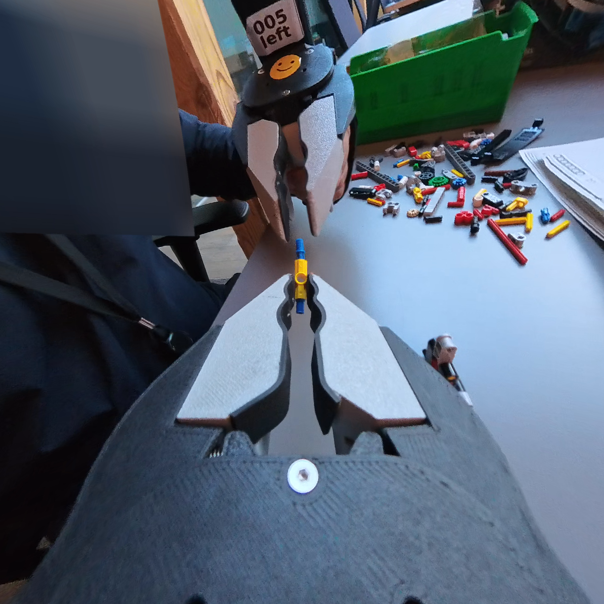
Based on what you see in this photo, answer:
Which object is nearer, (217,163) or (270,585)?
(270,585)

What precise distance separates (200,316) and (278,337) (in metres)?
0.287

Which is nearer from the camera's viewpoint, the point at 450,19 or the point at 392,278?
the point at 392,278

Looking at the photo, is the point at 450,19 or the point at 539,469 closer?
the point at 539,469

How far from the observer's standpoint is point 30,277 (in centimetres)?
18.9

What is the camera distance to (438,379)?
0.075 metres

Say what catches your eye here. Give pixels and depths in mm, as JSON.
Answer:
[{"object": "small yellow connector", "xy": [300, 278], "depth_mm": 146}, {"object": "green bin", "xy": [431, 78], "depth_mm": 361}, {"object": "blue pin", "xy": [299, 246], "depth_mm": 154}, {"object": "grey tabletop", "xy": [424, 310], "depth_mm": 201}]

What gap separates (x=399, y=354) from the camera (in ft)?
0.275

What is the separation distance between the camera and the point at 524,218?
0.757ft

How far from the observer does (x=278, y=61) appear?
19.9cm

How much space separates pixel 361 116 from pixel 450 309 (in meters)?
0.397

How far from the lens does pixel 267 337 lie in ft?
0.295

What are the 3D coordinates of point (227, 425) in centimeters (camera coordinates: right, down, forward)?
(-1.8, 3.1, 6.3)

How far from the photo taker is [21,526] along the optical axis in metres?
0.250

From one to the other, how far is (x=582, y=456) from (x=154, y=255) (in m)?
0.404

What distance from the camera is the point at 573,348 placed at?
0.507 feet

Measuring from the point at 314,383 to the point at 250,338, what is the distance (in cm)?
2.7

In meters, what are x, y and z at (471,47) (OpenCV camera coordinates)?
(0.218, -0.326, 0.325)
